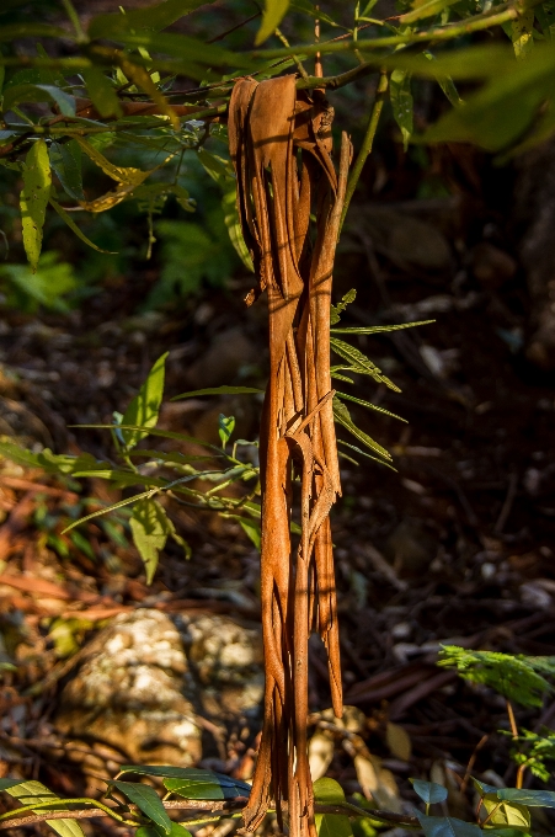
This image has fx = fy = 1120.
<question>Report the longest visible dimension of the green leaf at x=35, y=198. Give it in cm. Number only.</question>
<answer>8.7</answer>
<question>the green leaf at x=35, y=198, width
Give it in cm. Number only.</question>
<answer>1.8</answer>
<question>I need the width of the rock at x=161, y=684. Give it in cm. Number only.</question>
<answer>23.4</answer>
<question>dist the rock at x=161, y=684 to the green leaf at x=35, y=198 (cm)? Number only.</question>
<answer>63.0</answer>
